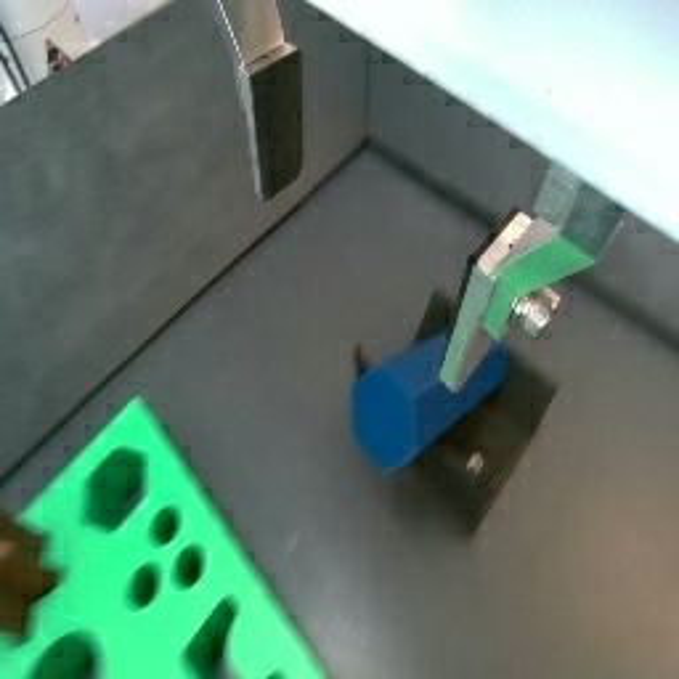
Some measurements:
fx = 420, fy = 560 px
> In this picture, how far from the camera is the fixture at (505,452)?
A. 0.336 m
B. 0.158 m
A. 0.336 m
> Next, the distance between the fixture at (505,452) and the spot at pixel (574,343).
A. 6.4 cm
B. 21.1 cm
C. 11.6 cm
C. 11.6 cm
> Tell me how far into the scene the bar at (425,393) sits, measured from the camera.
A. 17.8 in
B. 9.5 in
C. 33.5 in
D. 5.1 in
B. 9.5 in
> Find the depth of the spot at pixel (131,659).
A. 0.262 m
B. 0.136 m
A. 0.262 m
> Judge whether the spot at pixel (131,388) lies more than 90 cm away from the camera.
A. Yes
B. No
B. No
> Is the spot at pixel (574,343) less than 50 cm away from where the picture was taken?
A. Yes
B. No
A. Yes
